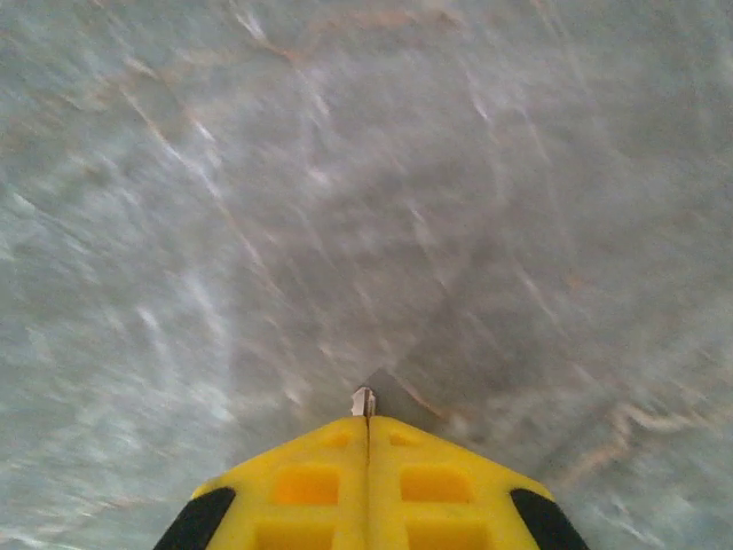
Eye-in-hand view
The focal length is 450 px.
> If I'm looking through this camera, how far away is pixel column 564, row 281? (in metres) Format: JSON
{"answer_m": 0.088}
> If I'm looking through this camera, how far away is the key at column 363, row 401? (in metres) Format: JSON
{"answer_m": 0.094}
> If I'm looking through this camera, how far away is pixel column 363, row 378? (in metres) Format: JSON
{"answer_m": 0.094}
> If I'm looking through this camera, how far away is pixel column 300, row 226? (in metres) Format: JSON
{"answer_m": 0.091}
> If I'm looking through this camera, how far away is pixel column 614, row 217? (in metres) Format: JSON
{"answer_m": 0.086}
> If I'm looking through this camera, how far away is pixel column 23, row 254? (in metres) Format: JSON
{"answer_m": 0.098}
